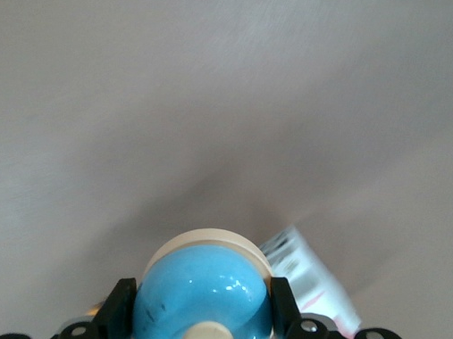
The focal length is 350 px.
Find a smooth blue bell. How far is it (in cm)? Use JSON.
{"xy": [199, 315], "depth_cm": 12.3}
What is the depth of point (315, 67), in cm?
23.3
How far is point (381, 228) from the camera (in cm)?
26.4
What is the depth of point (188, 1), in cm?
22.4
